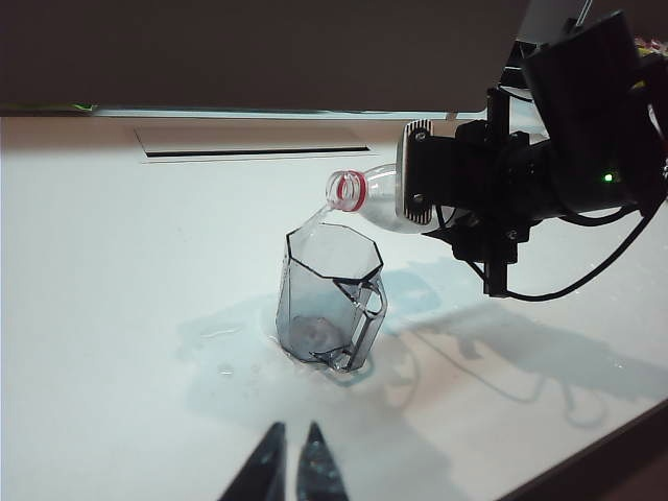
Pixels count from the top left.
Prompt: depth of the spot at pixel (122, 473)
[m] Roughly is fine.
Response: 0.31

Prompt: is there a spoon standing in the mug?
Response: no, there's no spoon in the mug.

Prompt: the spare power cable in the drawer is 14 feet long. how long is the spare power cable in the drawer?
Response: the spare power cable is 14 feet long.

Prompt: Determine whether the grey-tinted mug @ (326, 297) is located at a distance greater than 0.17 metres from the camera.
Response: Yes.

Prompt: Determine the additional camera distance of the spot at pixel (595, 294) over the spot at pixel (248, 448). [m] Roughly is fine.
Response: 0.27

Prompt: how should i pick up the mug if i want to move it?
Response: grip it gently by the handle and keep it upright so nothing spills.

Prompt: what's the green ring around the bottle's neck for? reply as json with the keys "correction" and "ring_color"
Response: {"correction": "the ring around the bottle's neck isn't green, it's red", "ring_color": "red"}

